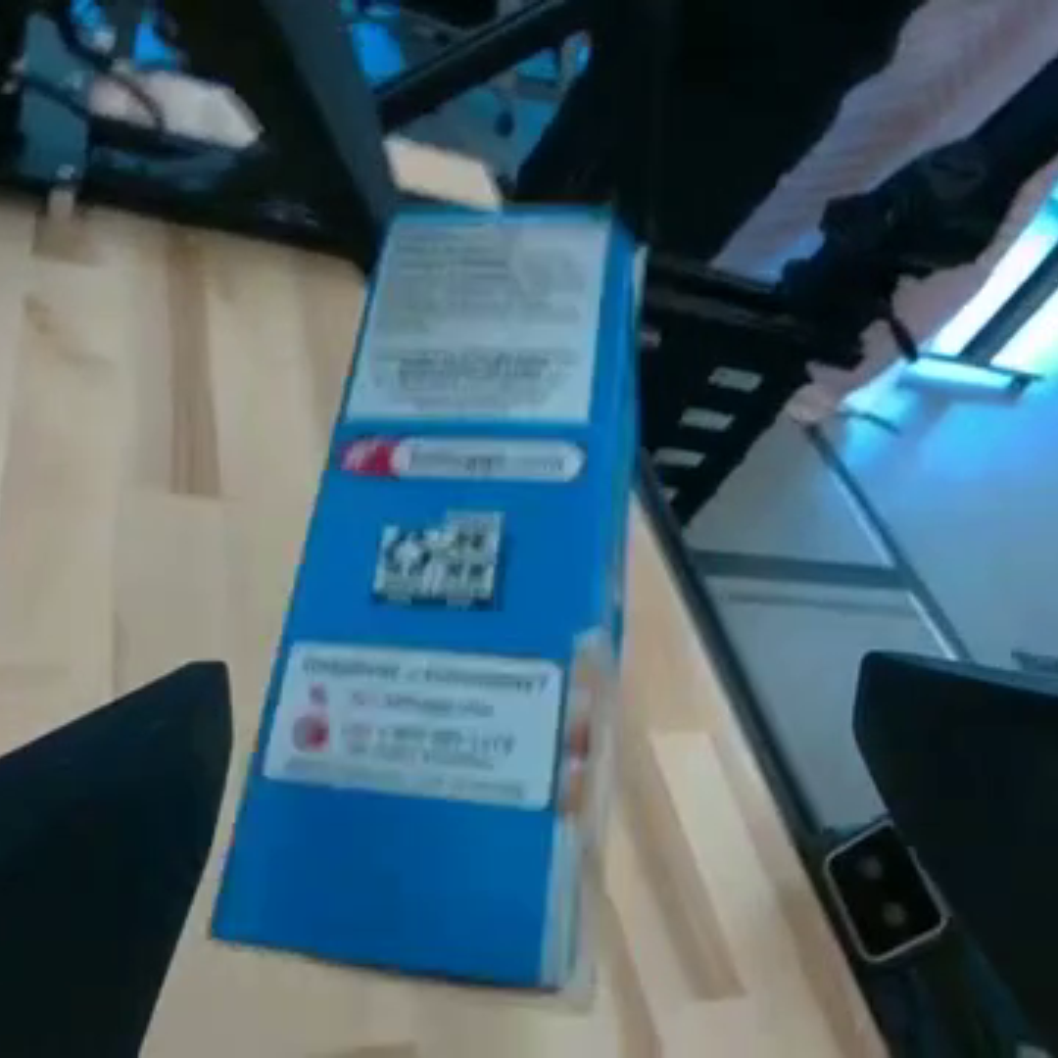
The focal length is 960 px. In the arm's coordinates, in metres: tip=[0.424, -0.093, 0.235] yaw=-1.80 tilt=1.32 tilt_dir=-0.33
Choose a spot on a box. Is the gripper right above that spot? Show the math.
Box: at (409, 862)
Going straight down, the gripper lands at: (513, 754)
Gap right in the image ≈ -0.008 m
Gap up in the image ≈ -0.009 m
Image right, in the arm's axes = (cos(yaw), sin(yaw)) = (cos(-1.80), sin(-1.80)) = (-0.227, -0.974)
Image up, in the arm's axes = (-sin(yaw), cos(yaw)) = (0.974, -0.227)
Move = gap right × image right + gap up × image up = -0.008 × (-0.227, -0.974) + (-0.009) × (0.974, -0.227) = (-0.007, 0.010) m
Target = tip + move = (0.424, -0.093) + (-0.007, 0.010) = (0.417, -0.083) m
Distance to move = √((-0.007)² + 0.010²) = 0.012 m
Lined up (within 0.02 m)? 0.012 < 0.02, so yes
